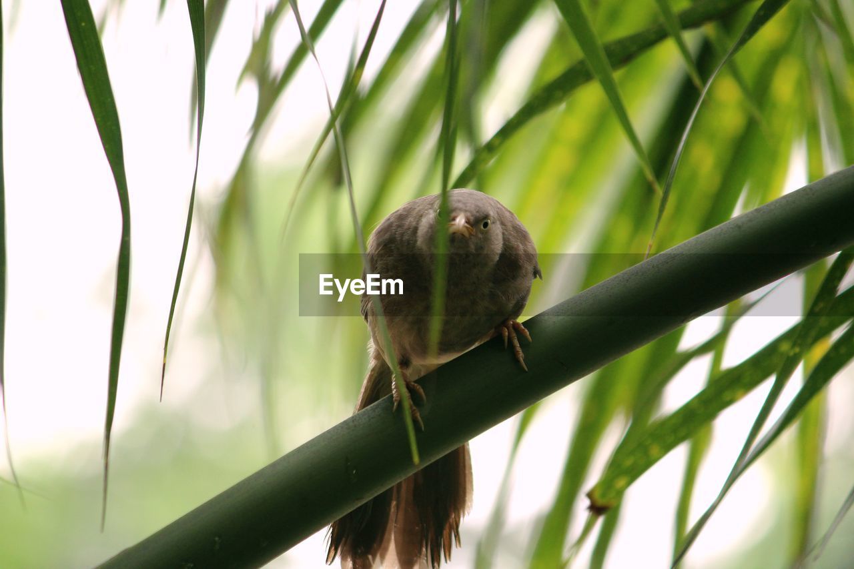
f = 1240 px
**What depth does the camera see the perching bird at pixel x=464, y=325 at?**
25.4 in

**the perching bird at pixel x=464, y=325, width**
3.2 in

